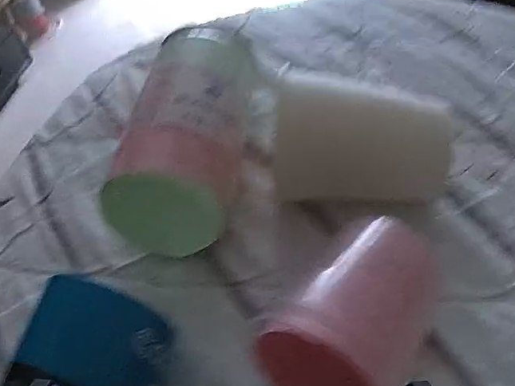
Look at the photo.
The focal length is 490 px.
1. Suppose the pink plastic cup is dragged straight away from the green lid. Which way does it move in the camera's view, left or right?
right
2. A helper must lay a rope straight from the camera to one object. Which requires the shortest rope, the green lid or the pink plastic cup?
the pink plastic cup
3. The green lid sits toward which compass direction, east or west, if this photo was taken with the camera level and looking south?
east
4. To retreat from the pink plastic cup, should a gripper at the image's centre head right or left in the picture?
left
